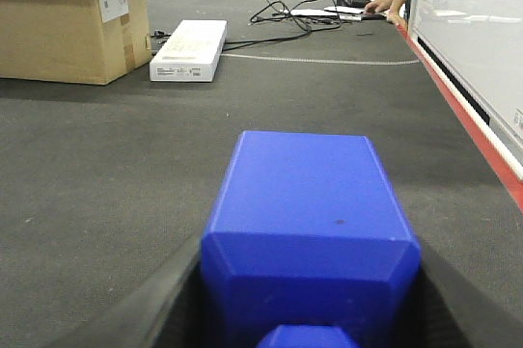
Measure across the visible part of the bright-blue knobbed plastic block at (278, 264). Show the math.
Real size ≈ 4.4 cm
Opposite edges: (201, 264), (418, 264)
Apparent size = 418 - 201 = 217 px
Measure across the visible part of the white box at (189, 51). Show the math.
Real size ≈ 15.1 cm
Opposite edges: (159, 51), (221, 51)
Apparent size = 221 - 159 = 62 px
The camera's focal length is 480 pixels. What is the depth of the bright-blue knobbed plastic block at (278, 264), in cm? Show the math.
Depth = focal length * real size / apparent size = 480 * 4.4 / 217 = 9.7 cm
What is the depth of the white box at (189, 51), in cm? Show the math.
Depth = focal length * real size / apparent size = 480 * 15.1 / 62 = 116.9 cm
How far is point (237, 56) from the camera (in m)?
1.361
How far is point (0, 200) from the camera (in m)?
0.606
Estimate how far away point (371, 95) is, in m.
1.063
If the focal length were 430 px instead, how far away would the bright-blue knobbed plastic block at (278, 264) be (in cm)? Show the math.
Depth = focal length * real size / apparent size = 430 * 4.4 / 217 = 8.7 cm
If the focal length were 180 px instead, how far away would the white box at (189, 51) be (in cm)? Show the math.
Depth = focal length * real size / apparent size = 180 * 15.1 / 62 = 43.8 cm
